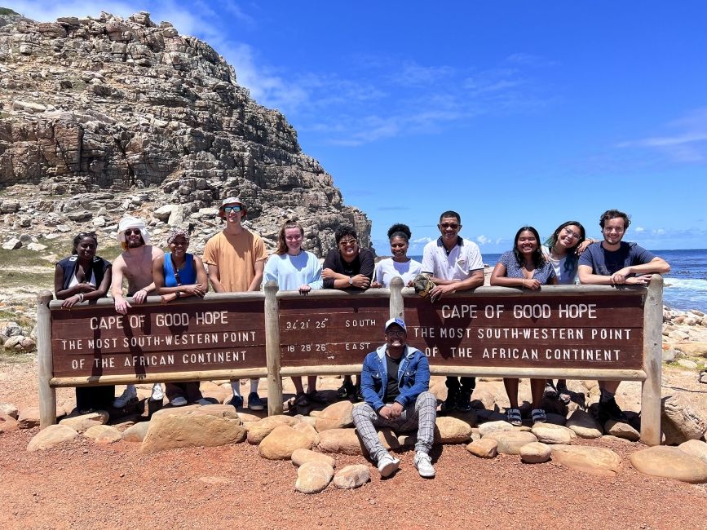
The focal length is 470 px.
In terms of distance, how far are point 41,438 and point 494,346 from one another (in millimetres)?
5399

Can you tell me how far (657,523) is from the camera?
3.77m

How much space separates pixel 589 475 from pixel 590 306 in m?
1.82

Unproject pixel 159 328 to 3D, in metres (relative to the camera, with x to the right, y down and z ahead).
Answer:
(-2.41, 0.78, 5.90)

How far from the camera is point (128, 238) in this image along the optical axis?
19.5ft

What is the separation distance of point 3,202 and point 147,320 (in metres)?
43.7

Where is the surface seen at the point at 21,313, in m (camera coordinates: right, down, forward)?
(-10.40, 1.52, 14.89)

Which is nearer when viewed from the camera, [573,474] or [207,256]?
[573,474]

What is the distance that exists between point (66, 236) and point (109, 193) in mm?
15267

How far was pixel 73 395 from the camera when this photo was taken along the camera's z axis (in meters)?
8.18

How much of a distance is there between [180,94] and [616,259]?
6817 centimetres

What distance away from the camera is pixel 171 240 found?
5805 mm

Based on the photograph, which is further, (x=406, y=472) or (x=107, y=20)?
(x=107, y=20)

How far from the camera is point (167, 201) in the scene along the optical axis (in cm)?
4638

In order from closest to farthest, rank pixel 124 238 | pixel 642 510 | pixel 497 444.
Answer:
pixel 642 510 < pixel 497 444 < pixel 124 238

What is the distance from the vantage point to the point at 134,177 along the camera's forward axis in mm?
52969

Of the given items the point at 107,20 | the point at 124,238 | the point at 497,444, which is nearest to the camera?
the point at 497,444

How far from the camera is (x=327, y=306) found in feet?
19.1

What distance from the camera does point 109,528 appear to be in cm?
381

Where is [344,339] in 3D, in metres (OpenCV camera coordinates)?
(-0.11, 0.91, 5.82)

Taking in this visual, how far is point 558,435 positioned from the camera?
508cm

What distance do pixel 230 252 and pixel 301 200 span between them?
63612mm
